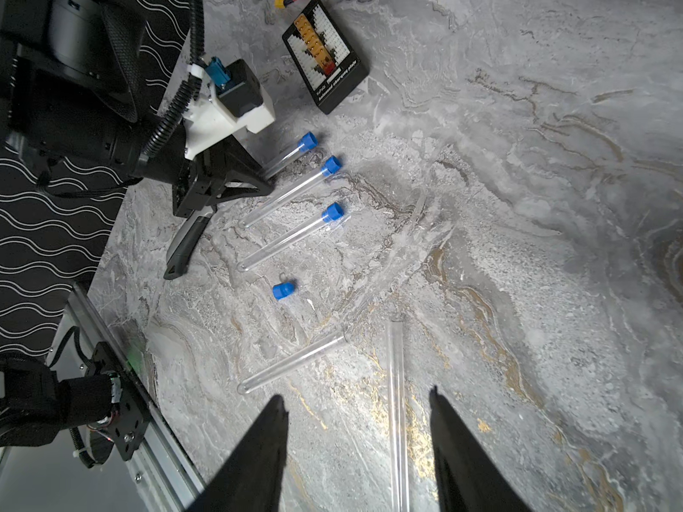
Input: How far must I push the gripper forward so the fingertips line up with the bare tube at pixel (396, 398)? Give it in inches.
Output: Along the gripper's pointing direction, the bare tube at pixel (396, 398) lies ahead of the fingertips by 4.1 inches.
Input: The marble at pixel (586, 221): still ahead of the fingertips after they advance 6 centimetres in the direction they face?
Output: Yes.
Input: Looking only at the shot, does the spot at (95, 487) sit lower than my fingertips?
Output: Yes.
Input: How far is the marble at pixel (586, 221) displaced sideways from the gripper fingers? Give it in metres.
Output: I need to move sideways to line up with the marble at pixel (586, 221), and the move is 0.162 metres right.
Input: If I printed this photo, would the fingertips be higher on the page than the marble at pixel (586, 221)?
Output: No.
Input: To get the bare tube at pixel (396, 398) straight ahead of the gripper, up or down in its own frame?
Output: In gripper coordinates, pointing straight at the bare tube at pixel (396, 398) requires the gripper to move down.
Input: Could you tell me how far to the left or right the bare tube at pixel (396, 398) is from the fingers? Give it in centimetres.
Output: Compared with the fingertips, the bare tube at pixel (396, 398) sits off to the side by 2.8 centimetres right.
